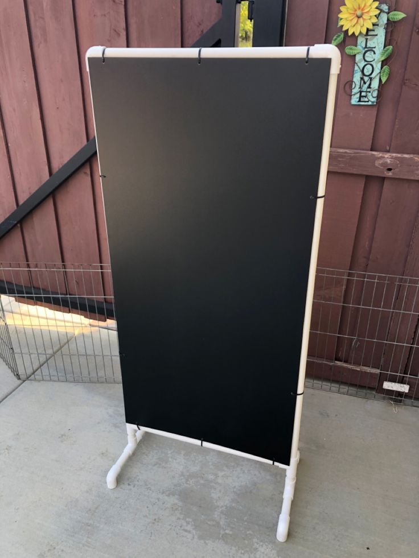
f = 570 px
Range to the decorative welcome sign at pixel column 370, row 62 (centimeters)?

I'd estimate 219.9 cm.

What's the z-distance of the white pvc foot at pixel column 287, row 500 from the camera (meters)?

Close to 2.074 m.

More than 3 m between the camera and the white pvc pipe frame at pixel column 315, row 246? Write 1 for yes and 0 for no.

0

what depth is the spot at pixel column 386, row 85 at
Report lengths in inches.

The spot at pixel column 386, row 85 sits about 87.9 in away.

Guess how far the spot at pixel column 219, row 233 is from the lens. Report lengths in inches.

It's 70.9 in away.

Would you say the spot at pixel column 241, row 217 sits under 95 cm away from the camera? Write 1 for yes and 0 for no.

0

